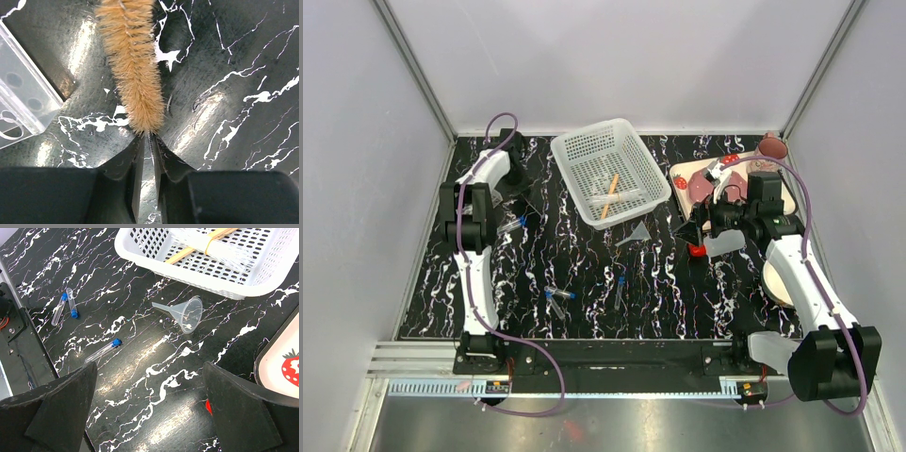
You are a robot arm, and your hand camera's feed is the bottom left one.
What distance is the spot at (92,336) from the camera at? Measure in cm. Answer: Approximately 41.0 centimeters.
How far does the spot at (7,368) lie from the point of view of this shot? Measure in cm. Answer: The depth is 46.4 centimeters.
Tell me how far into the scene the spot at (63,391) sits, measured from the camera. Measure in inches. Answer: The camera is 3.6 inches from the spot at (63,391).
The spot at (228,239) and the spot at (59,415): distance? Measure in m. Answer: Close to 0.406 meters.
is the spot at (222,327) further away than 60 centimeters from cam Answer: No
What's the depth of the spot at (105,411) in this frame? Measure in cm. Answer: 35.9 centimeters or so.
